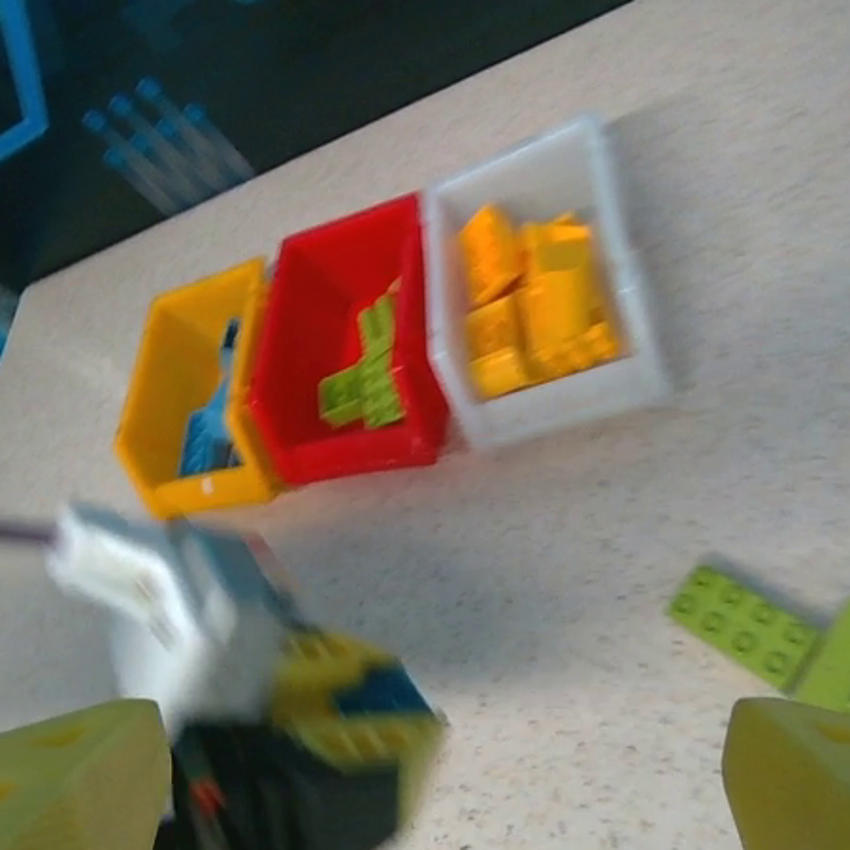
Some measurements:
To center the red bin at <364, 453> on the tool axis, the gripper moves 4.7 cm to the left and 13.5 cm down.
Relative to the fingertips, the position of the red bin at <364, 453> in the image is higher.
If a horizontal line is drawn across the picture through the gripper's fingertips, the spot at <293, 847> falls below it.
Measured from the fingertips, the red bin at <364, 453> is 38.8 cm away.
